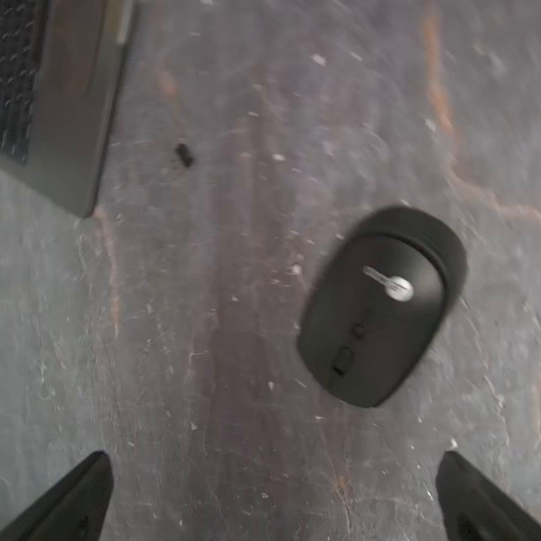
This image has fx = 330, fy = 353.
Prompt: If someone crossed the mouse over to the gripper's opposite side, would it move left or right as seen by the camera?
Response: Left.

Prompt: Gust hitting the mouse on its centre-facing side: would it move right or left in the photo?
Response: Right.

